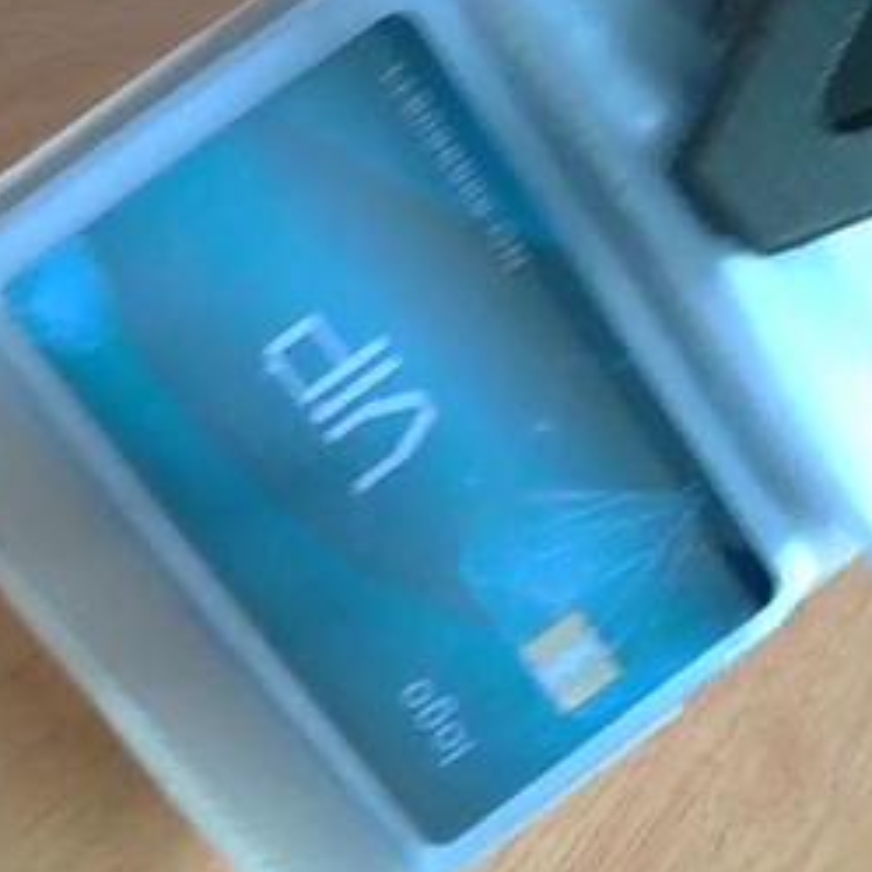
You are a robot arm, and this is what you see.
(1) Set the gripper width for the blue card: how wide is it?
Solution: 0.05 m.
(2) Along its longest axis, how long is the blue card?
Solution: 0.08 m.
